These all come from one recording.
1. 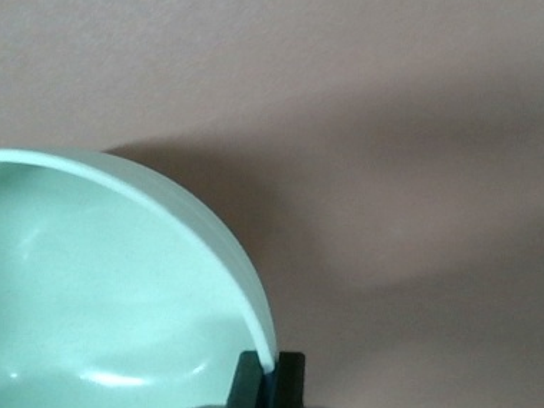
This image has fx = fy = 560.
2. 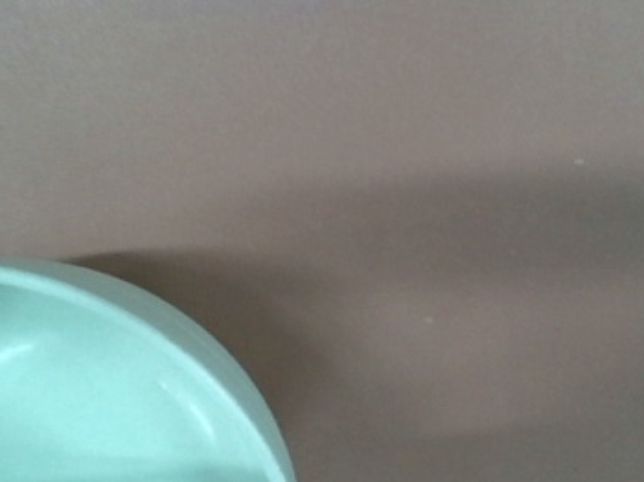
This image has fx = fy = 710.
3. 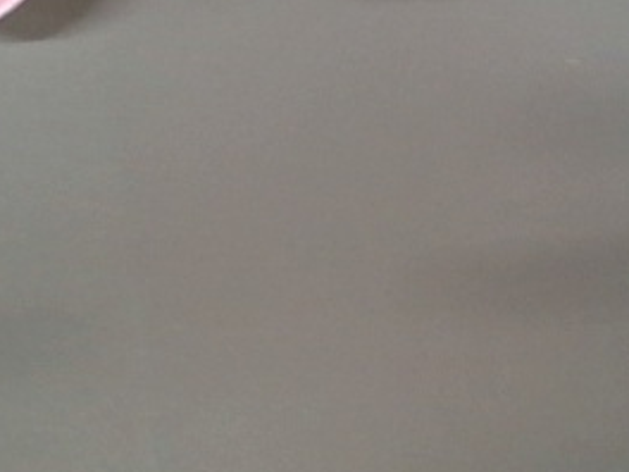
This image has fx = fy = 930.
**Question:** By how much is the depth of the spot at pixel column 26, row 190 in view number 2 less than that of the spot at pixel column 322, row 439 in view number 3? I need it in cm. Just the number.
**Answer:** 34.7

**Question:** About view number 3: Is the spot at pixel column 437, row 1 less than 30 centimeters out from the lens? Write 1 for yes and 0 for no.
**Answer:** 0

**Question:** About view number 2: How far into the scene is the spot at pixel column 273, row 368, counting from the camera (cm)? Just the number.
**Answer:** 20.0

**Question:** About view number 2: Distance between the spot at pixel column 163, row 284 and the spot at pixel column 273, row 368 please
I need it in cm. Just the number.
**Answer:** 3.8

